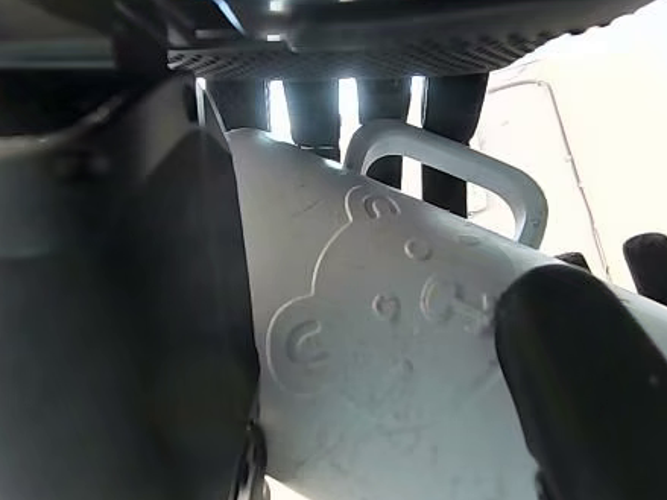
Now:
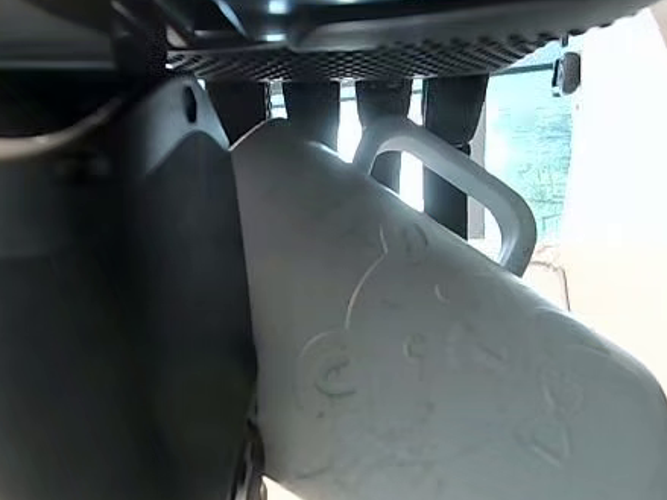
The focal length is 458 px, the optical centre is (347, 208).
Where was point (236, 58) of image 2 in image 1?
on the gripper
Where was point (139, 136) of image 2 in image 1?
on the gripper
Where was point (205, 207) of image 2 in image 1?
on the gripper
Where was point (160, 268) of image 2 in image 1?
on the gripper
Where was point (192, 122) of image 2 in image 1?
on the gripper
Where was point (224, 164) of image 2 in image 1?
on the gripper
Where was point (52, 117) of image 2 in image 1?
on the gripper
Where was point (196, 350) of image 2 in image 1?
on the gripper
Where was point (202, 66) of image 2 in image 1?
on the gripper
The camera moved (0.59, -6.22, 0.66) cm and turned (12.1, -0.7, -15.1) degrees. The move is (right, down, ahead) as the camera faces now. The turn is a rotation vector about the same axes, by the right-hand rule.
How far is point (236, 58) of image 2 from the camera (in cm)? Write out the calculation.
Match in image 1: it moves with the camera, so can't triangulate
Estimated depth ≈ 6.7 cm
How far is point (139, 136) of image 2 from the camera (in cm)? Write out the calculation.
Match in image 1: it moves with the camera, so can't triangulate
Estimated depth ≈ 4.7 cm
